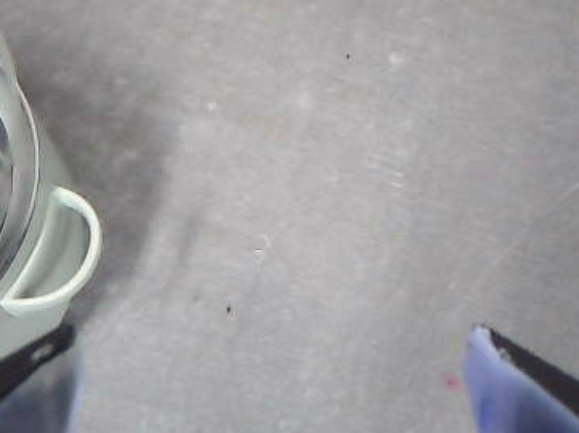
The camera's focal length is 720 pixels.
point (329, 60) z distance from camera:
59.5 centimeters.
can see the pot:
Yes.
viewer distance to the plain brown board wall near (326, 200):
Not in this picture.
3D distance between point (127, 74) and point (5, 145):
17.3 centimeters.
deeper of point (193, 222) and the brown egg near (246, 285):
Brown egg not visible.
